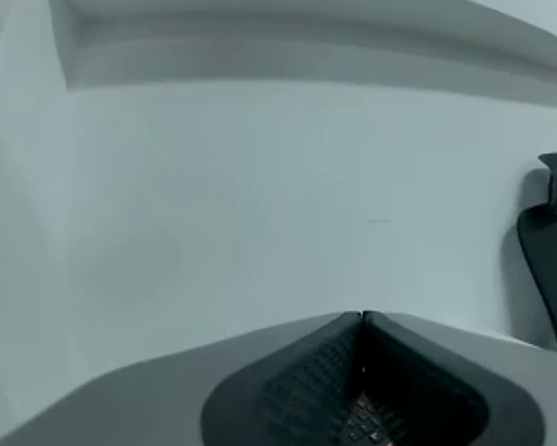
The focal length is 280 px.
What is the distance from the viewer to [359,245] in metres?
0.538

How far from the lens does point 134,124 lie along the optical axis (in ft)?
1.662

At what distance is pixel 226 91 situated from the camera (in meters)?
0.515

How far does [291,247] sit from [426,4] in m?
0.585

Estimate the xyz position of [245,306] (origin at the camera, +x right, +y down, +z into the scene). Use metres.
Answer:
(-0.063, 0.151, 0.525)

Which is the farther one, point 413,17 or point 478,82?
point 478,82

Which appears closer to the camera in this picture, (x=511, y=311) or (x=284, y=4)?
(x=284, y=4)

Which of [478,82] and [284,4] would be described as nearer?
[284,4]

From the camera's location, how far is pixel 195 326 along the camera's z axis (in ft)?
1.705

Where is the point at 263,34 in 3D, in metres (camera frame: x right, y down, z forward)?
(-0.051, -0.386, 0.515)

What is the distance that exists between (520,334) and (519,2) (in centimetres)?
91.4

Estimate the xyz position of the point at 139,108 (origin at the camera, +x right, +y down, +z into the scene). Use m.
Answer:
(-0.272, -0.205, 0.506)

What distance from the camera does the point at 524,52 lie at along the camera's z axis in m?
0.519

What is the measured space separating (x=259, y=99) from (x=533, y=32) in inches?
29.09

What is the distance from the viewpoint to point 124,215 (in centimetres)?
50.9

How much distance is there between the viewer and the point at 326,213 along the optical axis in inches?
20.96

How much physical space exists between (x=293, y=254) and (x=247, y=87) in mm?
332

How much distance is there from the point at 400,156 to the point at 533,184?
46.1 centimetres

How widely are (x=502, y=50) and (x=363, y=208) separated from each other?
659 mm

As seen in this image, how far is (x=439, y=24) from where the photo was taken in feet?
1.584

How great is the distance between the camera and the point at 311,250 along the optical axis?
53.2 cm
